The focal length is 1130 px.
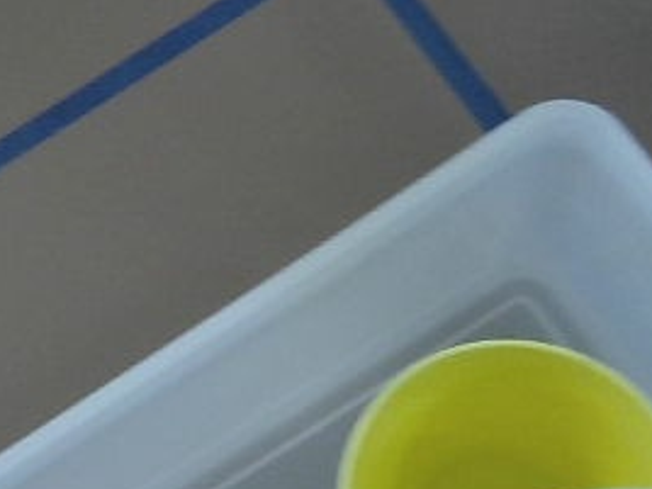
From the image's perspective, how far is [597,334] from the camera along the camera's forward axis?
0.354m

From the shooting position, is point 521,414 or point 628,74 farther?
point 628,74

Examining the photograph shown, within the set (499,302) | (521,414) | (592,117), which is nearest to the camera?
(592,117)

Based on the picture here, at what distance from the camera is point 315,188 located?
14.80 inches

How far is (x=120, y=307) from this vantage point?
14.54 inches

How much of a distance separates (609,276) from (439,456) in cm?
7.8

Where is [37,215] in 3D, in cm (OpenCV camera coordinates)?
(-9.9, -1.0, 38.1)

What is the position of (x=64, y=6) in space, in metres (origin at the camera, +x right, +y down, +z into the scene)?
(-0.094, -0.086, 0.403)

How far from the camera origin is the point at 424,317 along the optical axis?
0.348m

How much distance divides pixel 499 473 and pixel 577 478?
0.021m

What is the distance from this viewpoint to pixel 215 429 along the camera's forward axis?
0.326 metres

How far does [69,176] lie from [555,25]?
16.8cm

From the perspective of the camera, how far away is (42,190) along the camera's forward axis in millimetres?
384

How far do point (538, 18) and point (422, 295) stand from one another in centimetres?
11.3

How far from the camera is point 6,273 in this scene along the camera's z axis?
1.234 feet

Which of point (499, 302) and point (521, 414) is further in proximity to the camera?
point (499, 302)

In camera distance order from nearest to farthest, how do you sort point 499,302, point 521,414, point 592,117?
1. point 592,117
2. point 521,414
3. point 499,302

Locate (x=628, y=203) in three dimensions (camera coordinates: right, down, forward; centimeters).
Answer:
(7.6, -1.0, 29.9)

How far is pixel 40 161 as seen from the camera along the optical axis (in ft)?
1.270

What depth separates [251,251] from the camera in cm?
37.2

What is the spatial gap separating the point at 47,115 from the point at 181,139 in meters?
0.049

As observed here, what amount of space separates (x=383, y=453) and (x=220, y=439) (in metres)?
0.066
